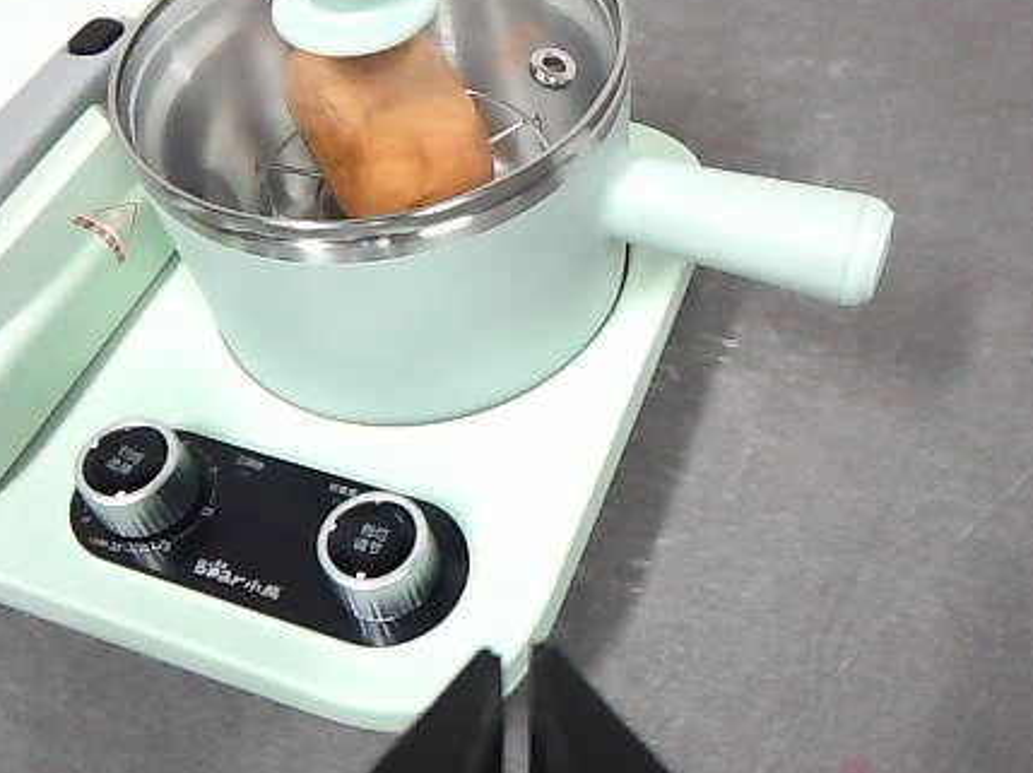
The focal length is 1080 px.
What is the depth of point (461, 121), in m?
0.332
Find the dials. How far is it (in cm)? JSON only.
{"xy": [374, 540], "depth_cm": 31.4}
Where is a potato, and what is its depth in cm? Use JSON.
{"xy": [388, 119], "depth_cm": 32.8}
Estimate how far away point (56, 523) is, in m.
0.350
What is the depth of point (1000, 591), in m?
0.367
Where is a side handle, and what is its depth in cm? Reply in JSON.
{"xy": [754, 237], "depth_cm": 31.8}
